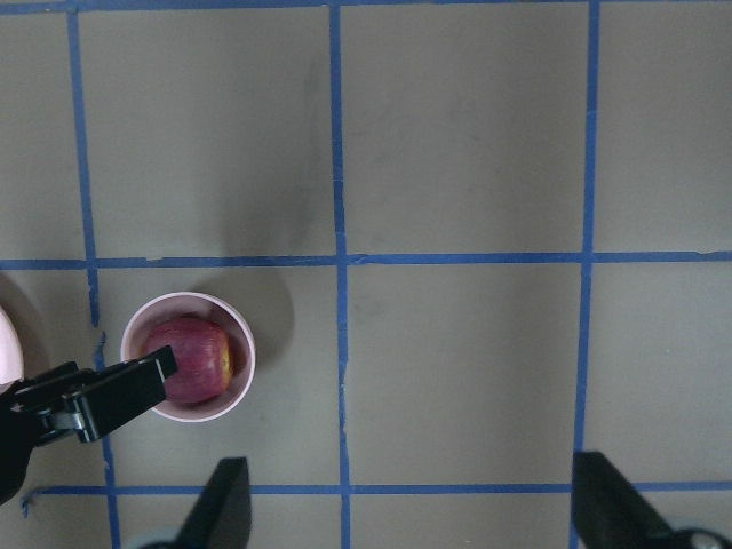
**Question:** What distance is the apple at [191, 359] from the camera at?
**Answer:** About 0.46 m.

**Question:** In this picture, how far from the camera is the surface at [443, 145]?
**Answer:** Approximately 0.49 m.

**Question:** I want to know how far the surface at [398, 326] is from the camera.
**Answer:** Roughly 0.52 m from the viewpoint.

